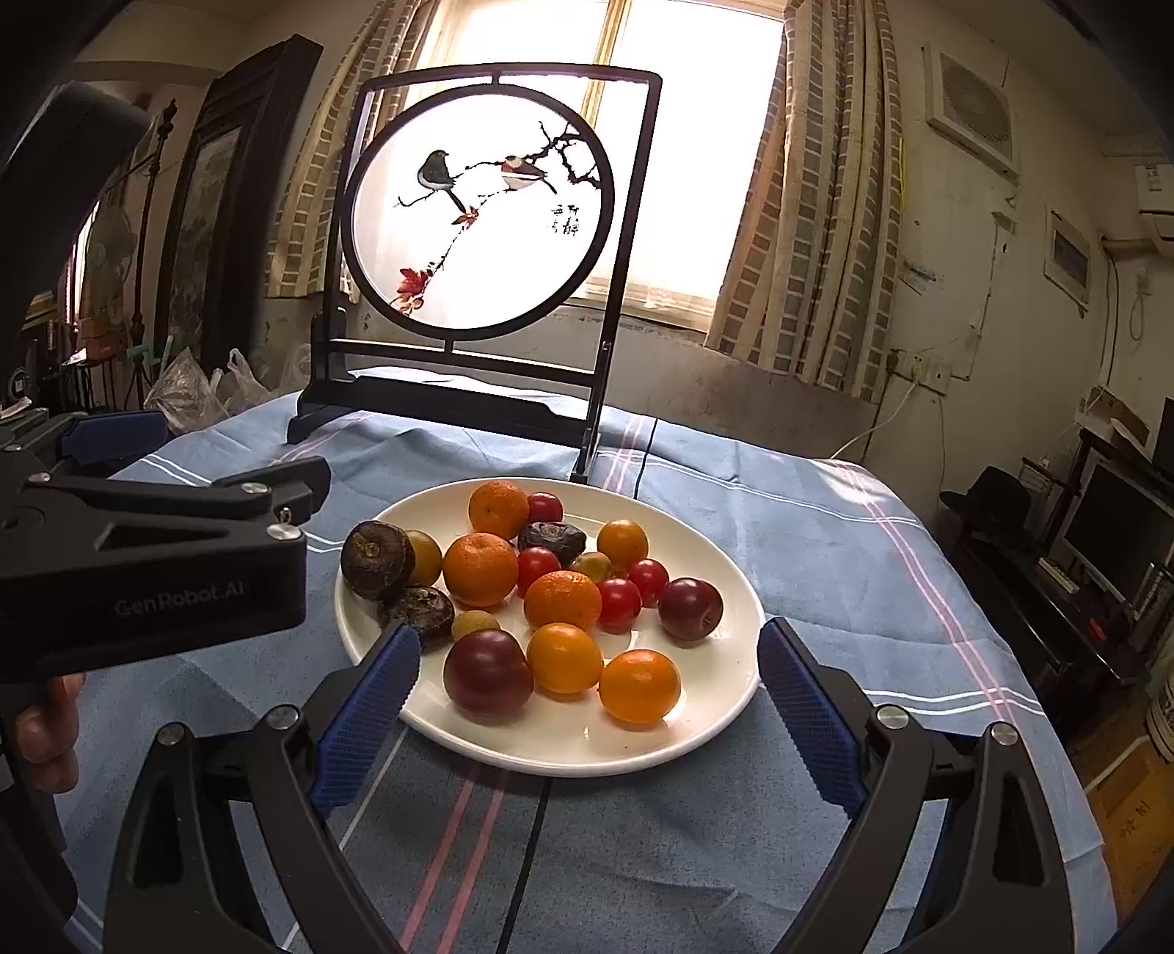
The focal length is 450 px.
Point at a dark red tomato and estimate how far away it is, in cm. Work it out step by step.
Position in the image: (621, 594)
Edge pixels: (619, 578), (620, 632)
Span in the image = √((620 - 619)² + (632 - 578)²) = 54 px
Physical span ≈ 3.2 cm
Distance = focal length · physical span / span in the image = 450 · 3.2 / 54 = 26.7 cm
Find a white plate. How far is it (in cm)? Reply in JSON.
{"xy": [556, 737], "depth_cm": 19.1}
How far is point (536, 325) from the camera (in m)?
1.117
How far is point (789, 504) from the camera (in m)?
0.502
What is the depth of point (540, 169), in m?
0.369
